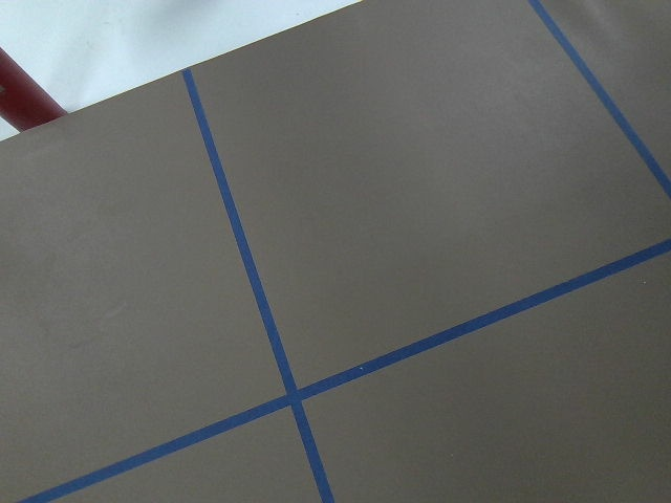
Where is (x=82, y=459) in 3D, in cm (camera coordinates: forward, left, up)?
(43.9, 22.9, -18.5)

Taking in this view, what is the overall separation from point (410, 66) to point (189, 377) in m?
0.40

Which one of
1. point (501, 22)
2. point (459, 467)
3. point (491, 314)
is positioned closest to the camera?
point (459, 467)

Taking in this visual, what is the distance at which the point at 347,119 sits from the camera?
0.53 m

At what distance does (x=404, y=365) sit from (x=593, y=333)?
16.8 centimetres

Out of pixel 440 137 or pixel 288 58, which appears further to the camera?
pixel 288 58

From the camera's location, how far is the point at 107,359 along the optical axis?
1.532 feet

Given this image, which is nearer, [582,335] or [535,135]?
[582,335]

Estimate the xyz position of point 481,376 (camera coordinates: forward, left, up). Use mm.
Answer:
(425, -127, -107)

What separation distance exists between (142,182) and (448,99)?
341 mm

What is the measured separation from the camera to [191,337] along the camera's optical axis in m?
0.47

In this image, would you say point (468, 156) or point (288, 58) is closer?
point (468, 156)

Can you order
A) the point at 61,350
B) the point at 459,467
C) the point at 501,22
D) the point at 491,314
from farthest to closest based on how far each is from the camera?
the point at 501,22 → the point at 61,350 → the point at 491,314 → the point at 459,467

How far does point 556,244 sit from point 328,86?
0.956 ft

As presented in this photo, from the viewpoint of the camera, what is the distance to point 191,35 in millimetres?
659

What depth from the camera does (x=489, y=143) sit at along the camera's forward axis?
1.635 feet

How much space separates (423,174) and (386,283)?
12.1 centimetres

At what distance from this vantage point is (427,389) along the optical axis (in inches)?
16.79

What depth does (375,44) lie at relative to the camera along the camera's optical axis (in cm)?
55.4

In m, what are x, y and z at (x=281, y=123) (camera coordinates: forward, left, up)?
(0.534, 0.060, 0.144)

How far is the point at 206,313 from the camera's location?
1.547 ft

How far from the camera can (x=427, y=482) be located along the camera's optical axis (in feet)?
1.32

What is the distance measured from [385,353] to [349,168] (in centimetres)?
19.3
